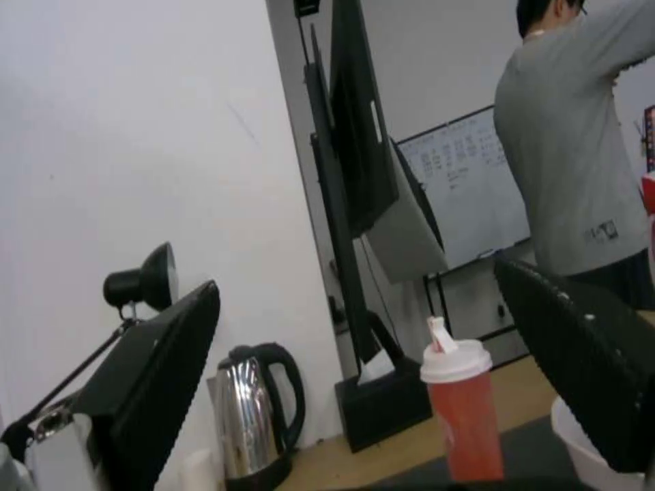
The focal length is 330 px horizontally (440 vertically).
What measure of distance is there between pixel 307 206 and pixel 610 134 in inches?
42.14

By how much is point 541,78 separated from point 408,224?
0.842 meters

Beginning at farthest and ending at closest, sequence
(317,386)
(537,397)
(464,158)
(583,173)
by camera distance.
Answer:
1. (464,158)
2. (583,173)
3. (317,386)
4. (537,397)

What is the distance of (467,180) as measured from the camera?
281.5cm

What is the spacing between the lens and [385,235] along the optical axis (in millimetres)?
2018

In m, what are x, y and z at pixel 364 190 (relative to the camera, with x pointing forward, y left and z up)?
(0.945, -0.112, 0.121)

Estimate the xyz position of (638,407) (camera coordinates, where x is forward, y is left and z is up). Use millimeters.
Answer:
(67, -63, -24)

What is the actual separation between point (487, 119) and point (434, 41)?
73.0cm

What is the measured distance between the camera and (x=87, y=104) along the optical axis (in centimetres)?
87.1

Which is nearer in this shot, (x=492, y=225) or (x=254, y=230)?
(x=254, y=230)

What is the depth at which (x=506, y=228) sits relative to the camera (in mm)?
2823

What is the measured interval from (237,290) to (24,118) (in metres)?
0.649

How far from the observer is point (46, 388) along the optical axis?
83.9 centimetres

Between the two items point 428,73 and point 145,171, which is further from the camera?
point 428,73

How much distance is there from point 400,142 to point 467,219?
749 millimetres

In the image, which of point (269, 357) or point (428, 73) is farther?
point (428, 73)

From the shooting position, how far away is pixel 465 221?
2814 mm

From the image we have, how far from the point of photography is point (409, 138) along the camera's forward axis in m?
2.818

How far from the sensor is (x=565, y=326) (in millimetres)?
85

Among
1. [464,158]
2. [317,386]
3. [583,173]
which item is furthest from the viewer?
[464,158]

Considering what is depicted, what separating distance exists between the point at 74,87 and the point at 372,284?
251.1cm

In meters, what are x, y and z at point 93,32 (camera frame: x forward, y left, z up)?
(0.880, 0.616, 0.429)

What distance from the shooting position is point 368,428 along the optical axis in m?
0.742
